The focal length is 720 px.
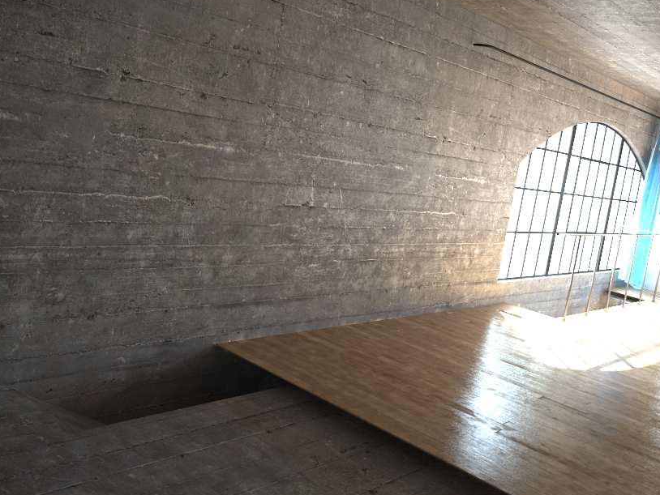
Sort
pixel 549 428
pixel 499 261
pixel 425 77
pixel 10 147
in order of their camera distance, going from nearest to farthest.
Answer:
pixel 10 147 < pixel 549 428 < pixel 425 77 < pixel 499 261

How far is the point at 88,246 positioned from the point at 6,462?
1101mm

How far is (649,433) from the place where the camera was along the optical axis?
423 cm

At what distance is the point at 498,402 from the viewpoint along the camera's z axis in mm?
4269

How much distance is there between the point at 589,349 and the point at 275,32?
3.66m

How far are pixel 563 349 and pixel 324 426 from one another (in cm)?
280

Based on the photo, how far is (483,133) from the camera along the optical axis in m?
6.18

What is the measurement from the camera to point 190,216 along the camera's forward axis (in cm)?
398

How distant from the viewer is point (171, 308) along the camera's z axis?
13.3 feet

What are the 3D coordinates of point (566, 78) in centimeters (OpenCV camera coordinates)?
(230, -163, 684)

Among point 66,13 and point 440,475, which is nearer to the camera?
point 66,13

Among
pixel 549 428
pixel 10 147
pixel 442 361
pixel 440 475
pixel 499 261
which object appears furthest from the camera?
pixel 499 261

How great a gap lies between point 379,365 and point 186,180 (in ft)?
5.45

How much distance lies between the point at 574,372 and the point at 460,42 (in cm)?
262

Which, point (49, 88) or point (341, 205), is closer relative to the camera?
point (49, 88)

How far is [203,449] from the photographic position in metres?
3.21

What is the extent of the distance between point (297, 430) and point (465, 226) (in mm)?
3214

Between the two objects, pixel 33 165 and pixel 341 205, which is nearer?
pixel 33 165

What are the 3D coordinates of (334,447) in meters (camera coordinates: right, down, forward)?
(0.02, 0.93, 3.47)

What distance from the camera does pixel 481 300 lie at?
683cm

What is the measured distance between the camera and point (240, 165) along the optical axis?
416 cm

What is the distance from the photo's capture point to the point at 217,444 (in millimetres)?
3276

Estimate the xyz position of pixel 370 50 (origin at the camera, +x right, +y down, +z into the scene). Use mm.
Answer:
(281, -1346, 4791)
